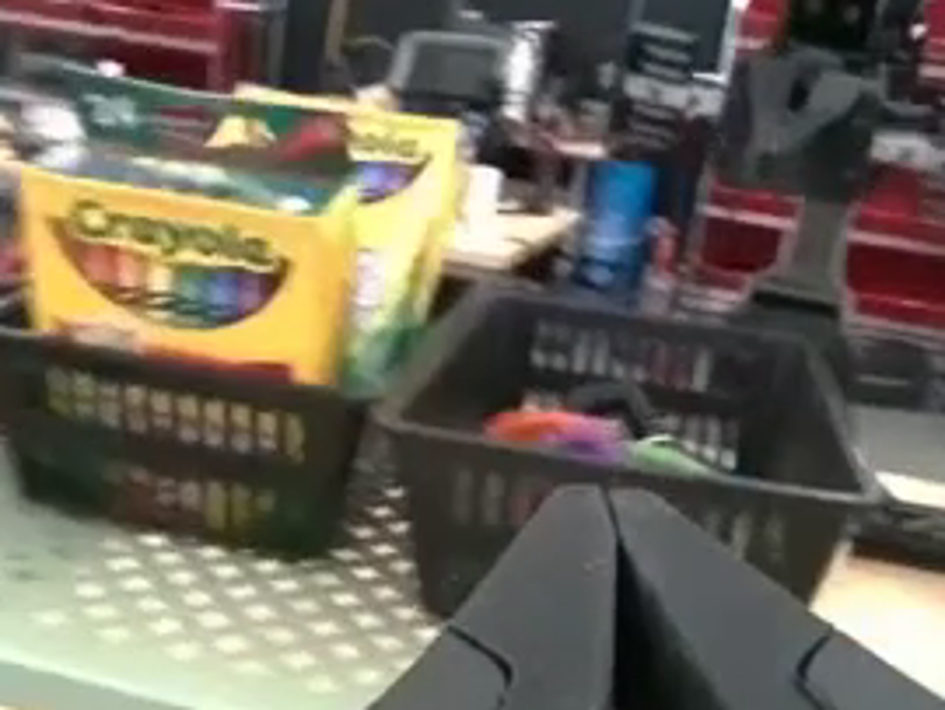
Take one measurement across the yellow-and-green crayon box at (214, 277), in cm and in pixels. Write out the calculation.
Actual span: about 7.6 cm
Endpoints: (31, 267), (349, 286)
Span in pixels = sqrt((349 - 31)^2 + (286 - 267)^2) = 319 px
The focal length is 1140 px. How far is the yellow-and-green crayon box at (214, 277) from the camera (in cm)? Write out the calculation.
Depth = focal length * actual span / span in pixels = 1140 * 7.6 / 319 = 27.2 cm
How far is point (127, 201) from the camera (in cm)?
26.1
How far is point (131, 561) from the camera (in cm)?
28.3
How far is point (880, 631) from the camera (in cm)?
63.4
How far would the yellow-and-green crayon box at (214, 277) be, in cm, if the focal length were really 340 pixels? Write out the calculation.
Depth = focal length * actual span / span in pixels = 340 * 7.6 / 319 = 8.1 cm
